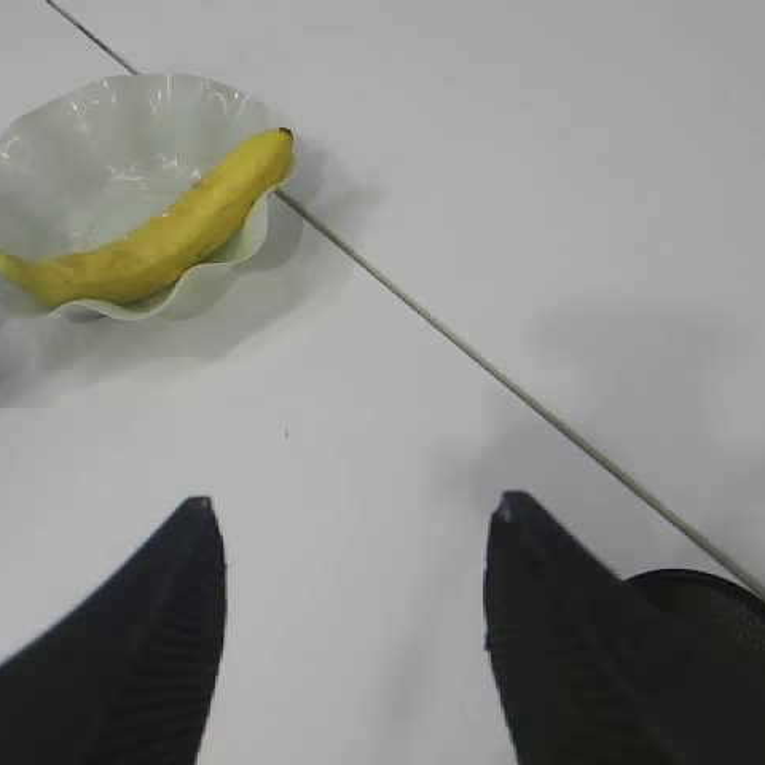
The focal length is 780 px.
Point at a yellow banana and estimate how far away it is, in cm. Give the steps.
Location: (128, 270)
Endpoints: (30, 292), (281, 179)
Apparent size = sqrt((281 - 30)^2 + (292 - 179)^2) = 275 px
Real size ≈ 16.8 cm
Distance from the camera = focal length * real size / apparent size = 780 * 16.8 / 275 = 47.7 cm
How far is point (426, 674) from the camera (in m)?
0.376
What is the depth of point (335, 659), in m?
0.384
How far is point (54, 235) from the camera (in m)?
0.554
